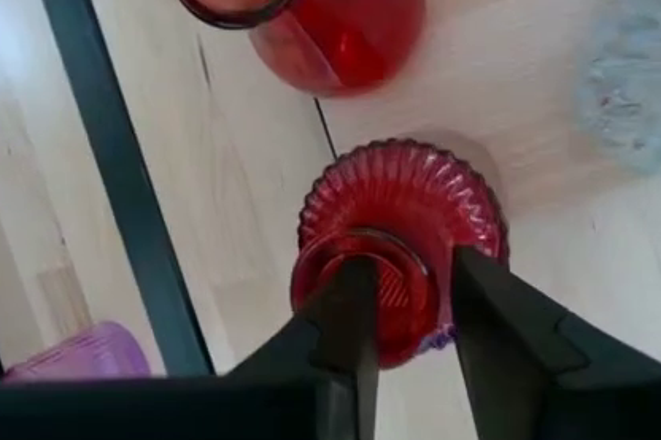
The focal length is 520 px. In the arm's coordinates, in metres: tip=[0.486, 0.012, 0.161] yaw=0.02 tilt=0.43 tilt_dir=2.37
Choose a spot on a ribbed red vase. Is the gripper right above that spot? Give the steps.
Ribbed red vase: at (396, 207)
Going straight down, the gripper lands at: (406, 276)
Gap right in the image ~ -0.007 m
Gap up in the image ~ 0.013 m
Image right, in the arm's axes = (cos(yaw), sin(yaw)) = (cos(0.02), sin(0.02)) = (1.000, 0.020)
Image up, in the arm's axes = (-sin(yaw), cos(yaw)) = (-0.020, 1.000)
Move = gap right * image right + gap up * image up = -0.007 * (1.000, 0.020) + 0.013 * (-0.020, 1.000) = (-0.007, 0.013) m
Goal = tip + move = (0.486, 0.012) + (-0.007, 0.013) = (0.479, 0.025) m
Length of the move = sqrt((-0.007)**2 + 0.013**2) = 0.015 m
Lined up (within 0.02 m)? 0.015 < 0.02, so yes
